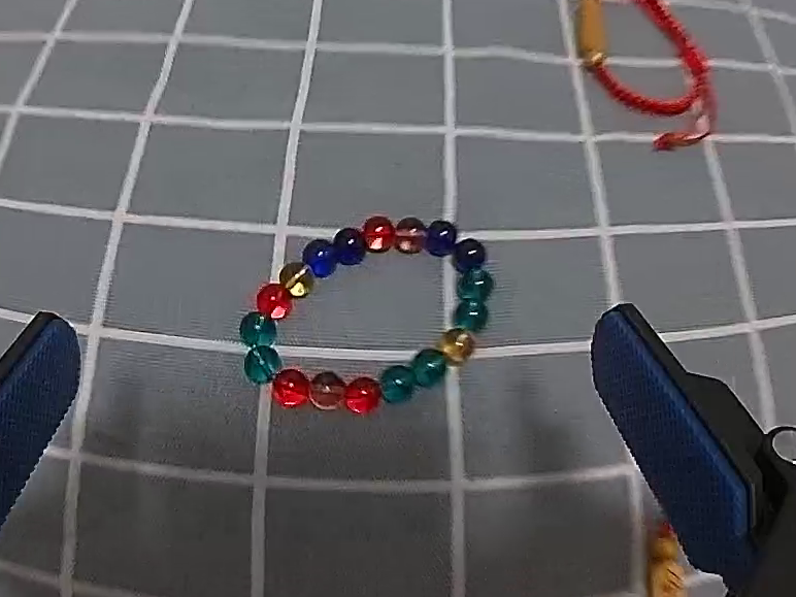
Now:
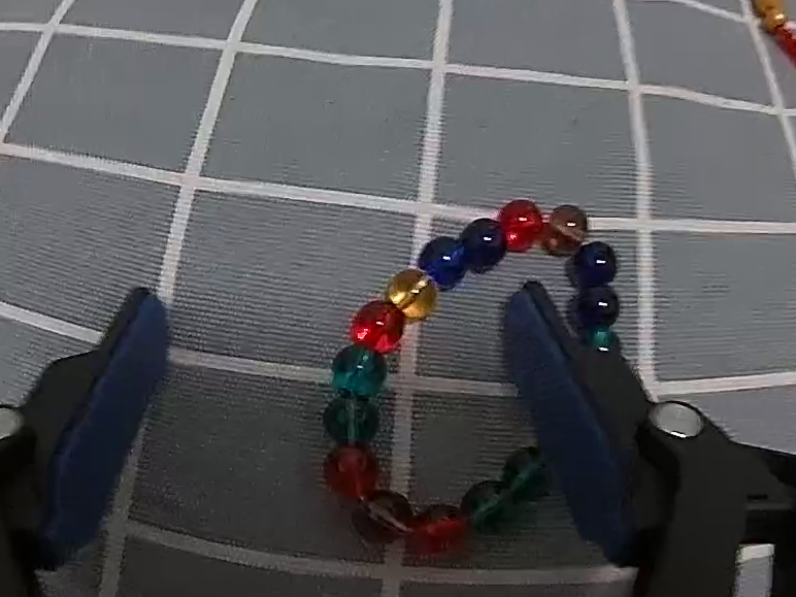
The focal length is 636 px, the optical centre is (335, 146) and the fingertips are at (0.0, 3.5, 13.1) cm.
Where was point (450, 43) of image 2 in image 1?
[306, 107]
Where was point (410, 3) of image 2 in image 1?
[281, 75]
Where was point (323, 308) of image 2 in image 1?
[211, 302]
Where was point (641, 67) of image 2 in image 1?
[459, 114]
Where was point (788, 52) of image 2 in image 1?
[604, 85]
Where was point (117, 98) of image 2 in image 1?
[67, 161]
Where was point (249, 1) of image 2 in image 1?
[160, 82]
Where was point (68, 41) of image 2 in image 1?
[31, 119]
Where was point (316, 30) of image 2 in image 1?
[209, 102]
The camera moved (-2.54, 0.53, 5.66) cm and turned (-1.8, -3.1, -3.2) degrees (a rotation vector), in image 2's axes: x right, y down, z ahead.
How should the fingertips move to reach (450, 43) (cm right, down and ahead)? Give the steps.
In image 1: (306, 107)
Lens distortion: small
Without the rotation = (306, 107) rotated by (1.8, 3.1, 3.2) degrees = (343, 86)
Parallax in x = 343 - 450 = -107 px
Pixels from centre = 343 - 335 = 8 px
Depth = (focal length * move right - pixels from centre * move ahead) / parallax = (636 * (-2.54) - 8 * 5.66) / (-107) = (-1615.44 - 45.28) / (-107) = -1660.72 / (-107) = 15.5 cm
Right of the camera = (x - centre x) * depth / focal length = (450 - 335) * 15.5 / 636 = 2.8 cm
Down from the camera = (y - centre y) * depth / focal length = (43 - 146) * 15.5 / 636 = -2.5 cm
Offset = (right, down, depth) - fingertips = (2.8, -2.5, 15.5) - (0.0, 3.5, 13.1) = (2.8, -6.0, 2.4) cm
Between the fingers? no
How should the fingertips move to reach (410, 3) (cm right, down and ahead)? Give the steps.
In image 1: (281, 75)
Lens distortion: small
Without the rotation = (281, 75) rotated by (1.8, 3.1, 3.2) degrees = (320, 53)
Parallax in x = 320 - 410 = -90 px
Pixels from centre = 320 - 335 = -15 px
Depth = (focal length * move right - pixels from centre * move ahead) / parallax = (636 * (-2.54) - (-15) * 5.66) / (-90) = (-1615.44 - (-84.9)) / (-90) = -1530.54 / (-90) = 17.0 cm
Right of the camera = (x - centre x) * depth / focal length = (410 - 335) * 17.0 / 636 = 2.0 cm
Down from the camera = (y - centre y) * depth / focal length = (3 - 146) * 17.0 / 636 = -3.8 cm
Offset = (right, down, depth) - fingertips = (2.0, -3.8, 17.0) - (0.0, 3.5, 13.1) = (2.0, -7.3, 3.9) cm
Between the fingers? no
